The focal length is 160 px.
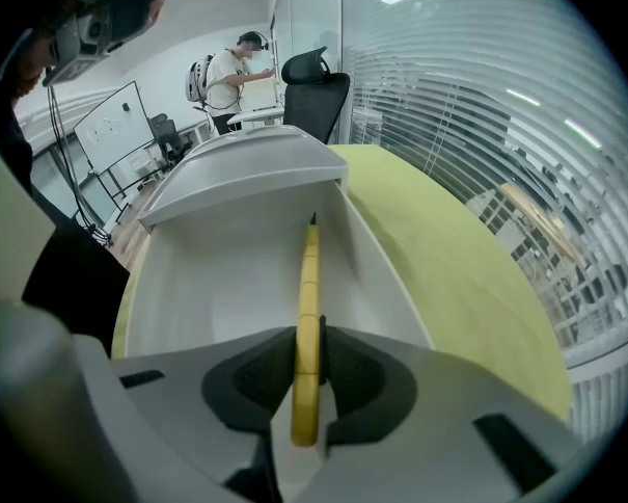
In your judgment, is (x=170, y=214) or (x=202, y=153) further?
(x=202, y=153)

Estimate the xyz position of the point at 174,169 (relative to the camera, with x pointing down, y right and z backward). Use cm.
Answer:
(-10.8, -18.4, -15.0)

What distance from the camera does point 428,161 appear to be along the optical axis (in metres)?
0.32

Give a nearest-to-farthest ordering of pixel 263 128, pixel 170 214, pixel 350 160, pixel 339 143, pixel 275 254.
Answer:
pixel 170 214
pixel 275 254
pixel 263 128
pixel 350 160
pixel 339 143

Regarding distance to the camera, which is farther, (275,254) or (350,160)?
(350,160)

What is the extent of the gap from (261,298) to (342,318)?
0.07 metres

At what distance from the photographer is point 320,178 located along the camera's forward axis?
0.12 m

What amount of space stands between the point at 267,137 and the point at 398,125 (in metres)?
0.43

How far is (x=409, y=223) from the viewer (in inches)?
7.98

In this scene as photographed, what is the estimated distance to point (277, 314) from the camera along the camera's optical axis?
122 millimetres

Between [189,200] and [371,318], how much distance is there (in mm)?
167

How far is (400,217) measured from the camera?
0.21 metres

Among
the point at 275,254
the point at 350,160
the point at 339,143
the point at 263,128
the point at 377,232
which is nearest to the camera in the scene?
the point at 275,254

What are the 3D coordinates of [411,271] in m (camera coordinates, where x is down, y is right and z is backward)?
(0.022, 0.107, -0.156)

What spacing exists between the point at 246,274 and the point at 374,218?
0.18 metres

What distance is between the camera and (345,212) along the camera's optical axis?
0.13 metres

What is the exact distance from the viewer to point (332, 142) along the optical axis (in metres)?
0.74

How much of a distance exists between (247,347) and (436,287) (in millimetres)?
182

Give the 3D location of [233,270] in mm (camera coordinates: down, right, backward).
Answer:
(20, -81, -146)

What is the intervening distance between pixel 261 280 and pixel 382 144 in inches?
23.50

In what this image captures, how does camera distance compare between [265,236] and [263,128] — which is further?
[263,128]

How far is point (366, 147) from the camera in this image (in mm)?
424

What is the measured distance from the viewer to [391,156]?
1.235 feet
